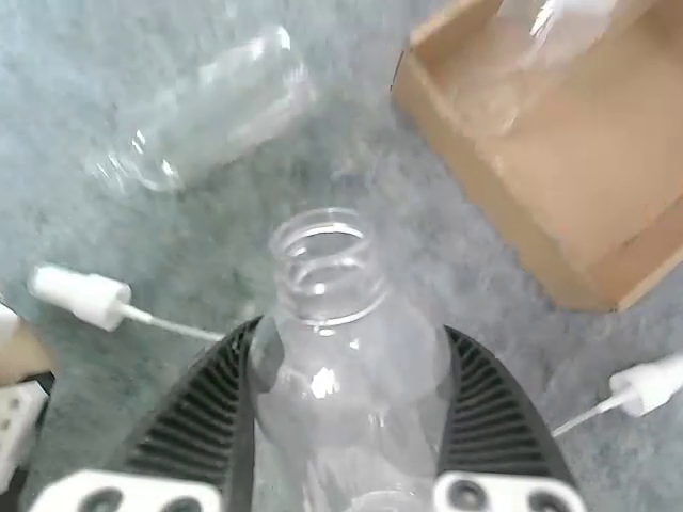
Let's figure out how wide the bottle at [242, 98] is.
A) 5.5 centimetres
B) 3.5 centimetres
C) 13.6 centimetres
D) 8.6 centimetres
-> A)
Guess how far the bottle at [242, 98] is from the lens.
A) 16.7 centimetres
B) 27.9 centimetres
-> B)
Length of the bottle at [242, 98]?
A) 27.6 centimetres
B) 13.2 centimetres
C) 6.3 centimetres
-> B)
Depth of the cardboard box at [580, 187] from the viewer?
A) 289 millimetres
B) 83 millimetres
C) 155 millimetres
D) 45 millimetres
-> A)
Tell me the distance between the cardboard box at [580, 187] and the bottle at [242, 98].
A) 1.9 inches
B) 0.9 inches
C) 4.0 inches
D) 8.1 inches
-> D)
